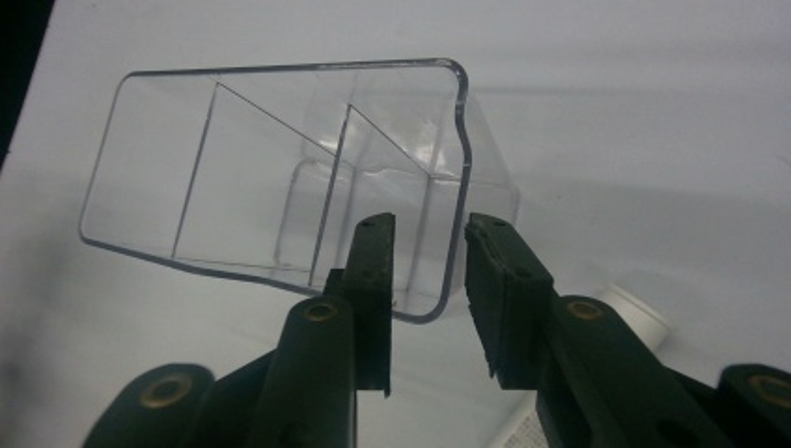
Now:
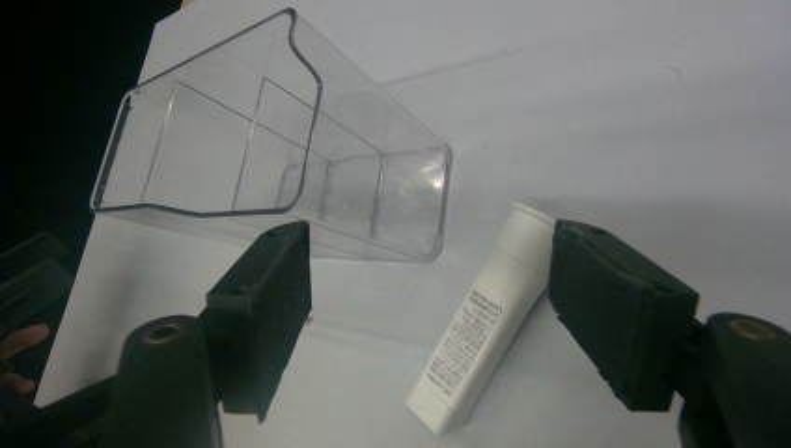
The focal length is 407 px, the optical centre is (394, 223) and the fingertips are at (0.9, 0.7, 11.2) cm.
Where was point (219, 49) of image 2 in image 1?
[311, 72]
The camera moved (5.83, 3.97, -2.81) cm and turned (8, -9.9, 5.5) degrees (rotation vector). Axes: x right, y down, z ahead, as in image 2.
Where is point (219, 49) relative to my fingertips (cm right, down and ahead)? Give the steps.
In image 1: (311, 72)
Lens distortion: small
Without the rotation = (311, 72) rotated by (-8, 9.9, -5.5) degrees = (374, 141)
Parallax in x = 374 - 219 = 155 px
Pixels from centre = 374 - 394 = -20 px
Depth = (focal length * move right - pixels from centre * move ahead) / parallax = (407 * 5.83 - (-20) * (-2.81)) / 155 = (2372.81 - 56.2) / 155 = 2316.61 / 155 = 14.9 cm
Right of the camera = (x - centre x) * depth / focal length = (219 - 394) * 14.9 / 407 = -6.4 cm
Down from the camera = (y - centre y) * depth / focal length = (49 - 223) * 14.9 / 407 = -6.4 cm
Offset = (right, down, depth) - fingertips = (-6.4, -6.4, 14.9) - (0.9, 0.7, 11.2) = (-7.3, -7.1, 3.7) cm
Between the fingers? no
